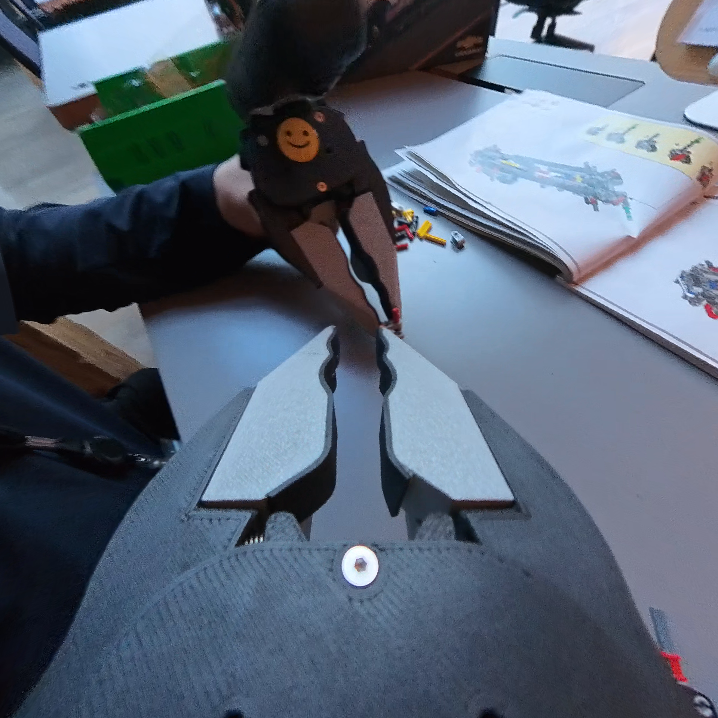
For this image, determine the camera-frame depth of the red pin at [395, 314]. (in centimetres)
Maybe 22.3 centimetres.
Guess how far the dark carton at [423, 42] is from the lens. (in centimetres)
Approximately 52.1 centimetres.
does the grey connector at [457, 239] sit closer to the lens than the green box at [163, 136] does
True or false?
True.
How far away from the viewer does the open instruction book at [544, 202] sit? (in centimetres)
Around 28.2 centimetres.
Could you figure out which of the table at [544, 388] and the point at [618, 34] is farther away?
Probably the point at [618, 34].
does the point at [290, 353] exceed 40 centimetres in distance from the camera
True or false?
False.
